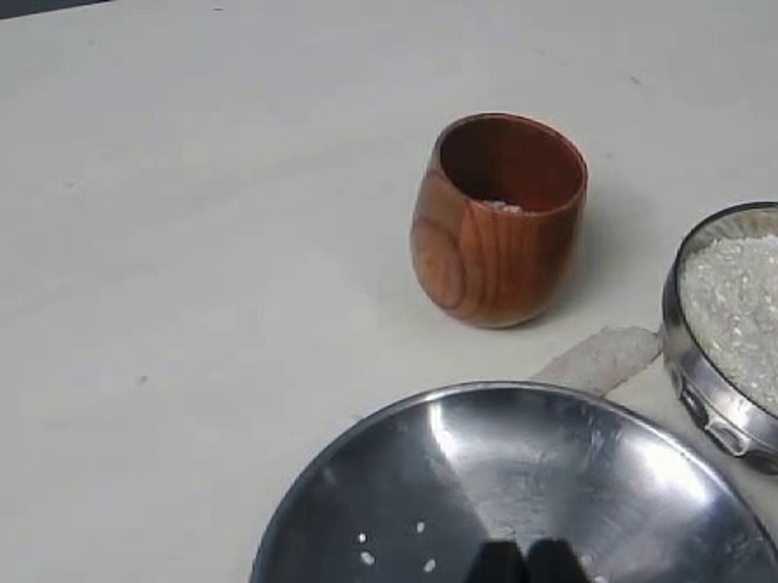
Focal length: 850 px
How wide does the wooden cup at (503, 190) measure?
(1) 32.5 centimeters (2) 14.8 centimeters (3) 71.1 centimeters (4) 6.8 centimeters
4
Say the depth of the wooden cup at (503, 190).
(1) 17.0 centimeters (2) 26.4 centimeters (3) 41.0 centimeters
3
